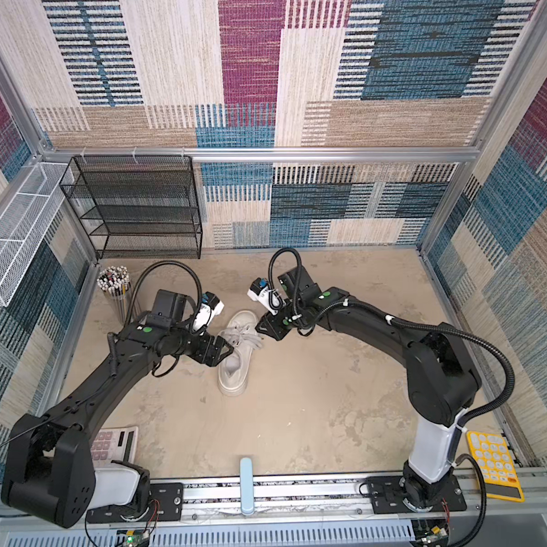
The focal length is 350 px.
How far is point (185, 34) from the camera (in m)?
0.745
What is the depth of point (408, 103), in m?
0.877
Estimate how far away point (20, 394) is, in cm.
86.3
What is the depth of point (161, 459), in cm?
81.0
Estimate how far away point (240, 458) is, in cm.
77.1
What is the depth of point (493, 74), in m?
0.827
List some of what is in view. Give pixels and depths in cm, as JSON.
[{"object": "black wire mesh shelf", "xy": [126, 203], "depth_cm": 110.5}, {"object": "yellow calculator", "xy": [492, 449], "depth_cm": 80.4}, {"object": "clear tube of coloured pencils", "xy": [115, 282], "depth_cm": 90.5}]
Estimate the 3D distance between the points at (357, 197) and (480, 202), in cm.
33.5
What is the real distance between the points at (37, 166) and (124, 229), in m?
0.329
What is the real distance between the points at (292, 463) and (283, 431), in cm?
7.2
